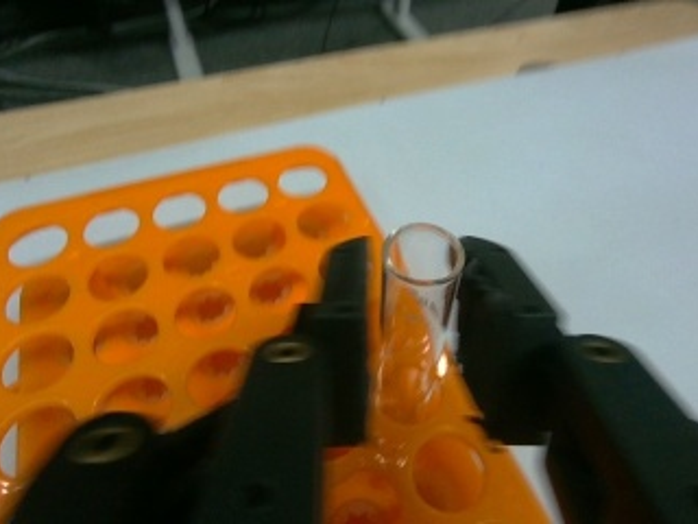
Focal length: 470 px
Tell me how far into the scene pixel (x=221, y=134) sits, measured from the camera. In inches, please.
about 11.7 inches
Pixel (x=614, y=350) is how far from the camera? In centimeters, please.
about 6.8 centimeters
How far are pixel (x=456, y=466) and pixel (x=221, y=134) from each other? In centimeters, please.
about 24.6 centimeters
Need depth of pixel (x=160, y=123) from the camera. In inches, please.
about 11.9 inches
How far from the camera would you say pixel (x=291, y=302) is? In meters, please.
about 0.146 meters
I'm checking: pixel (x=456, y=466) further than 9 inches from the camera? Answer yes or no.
no
